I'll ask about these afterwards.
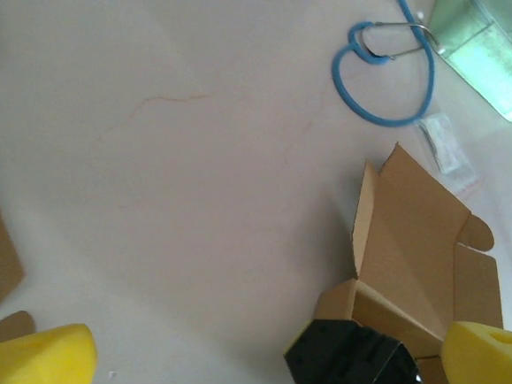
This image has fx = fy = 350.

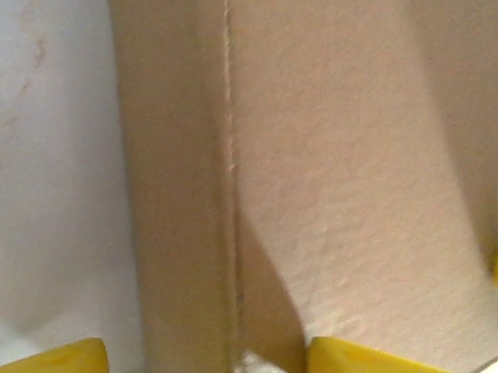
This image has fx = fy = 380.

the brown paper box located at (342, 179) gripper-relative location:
Right by 34 mm, up by 40 mm, forward by 20 mm.
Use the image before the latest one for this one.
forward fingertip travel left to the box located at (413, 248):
274 mm.
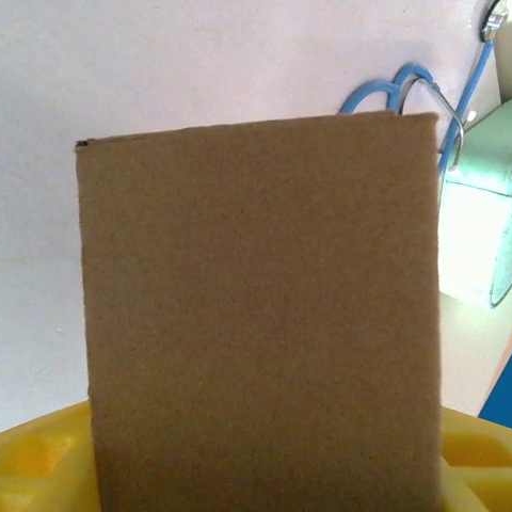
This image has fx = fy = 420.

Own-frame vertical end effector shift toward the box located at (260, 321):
Up.
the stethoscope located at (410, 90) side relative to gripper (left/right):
Right.
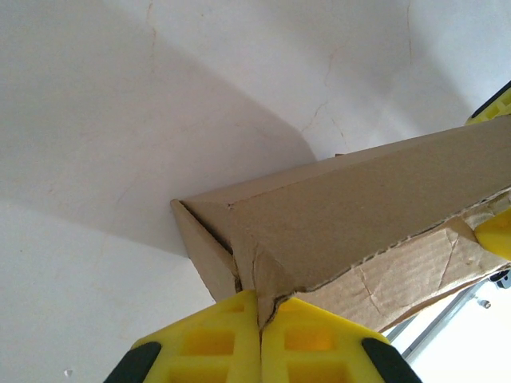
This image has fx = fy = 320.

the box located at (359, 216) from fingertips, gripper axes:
Right by 24 mm, up by 33 mm, back by 2 mm.
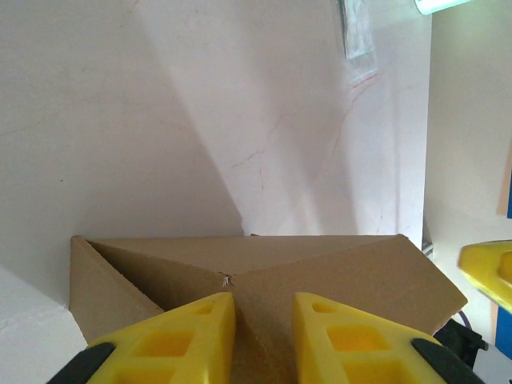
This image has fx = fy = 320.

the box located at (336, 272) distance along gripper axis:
35 mm.
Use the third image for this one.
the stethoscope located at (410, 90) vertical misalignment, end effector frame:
Up by 41 mm.
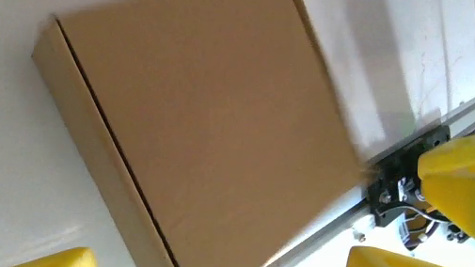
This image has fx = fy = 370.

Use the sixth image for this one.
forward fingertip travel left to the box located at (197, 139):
89 mm.
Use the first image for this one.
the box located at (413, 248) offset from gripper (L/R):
Right by 171 mm.
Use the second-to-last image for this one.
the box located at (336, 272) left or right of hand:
Right.
